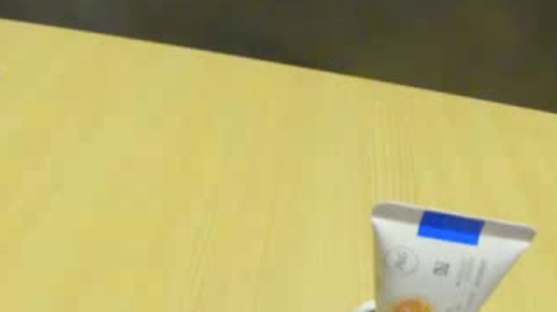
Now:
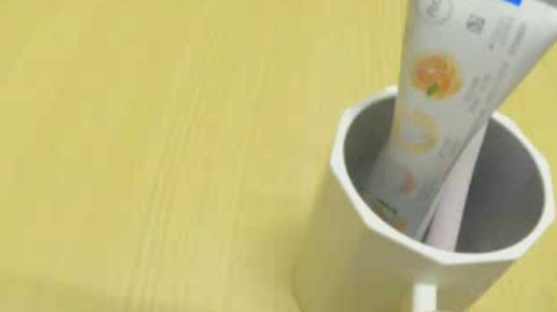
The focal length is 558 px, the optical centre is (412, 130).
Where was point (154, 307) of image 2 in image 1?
out of view
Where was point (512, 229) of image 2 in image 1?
out of view
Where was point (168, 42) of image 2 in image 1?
[167, 224]
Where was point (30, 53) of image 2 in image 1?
[36, 231]
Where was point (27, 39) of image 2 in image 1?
[32, 215]
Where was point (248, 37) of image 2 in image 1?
[244, 218]
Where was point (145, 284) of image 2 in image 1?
out of view
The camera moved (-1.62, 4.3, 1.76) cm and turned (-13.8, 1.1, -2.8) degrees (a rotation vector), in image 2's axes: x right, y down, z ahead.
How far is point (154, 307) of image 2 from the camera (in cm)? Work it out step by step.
In image 1: out of view, so can't triangulate
Depth by eye ~ 20.5 cm
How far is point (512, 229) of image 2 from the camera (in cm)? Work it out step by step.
In image 1: out of view, so can't triangulate
Depth by eye ~ 19.9 cm
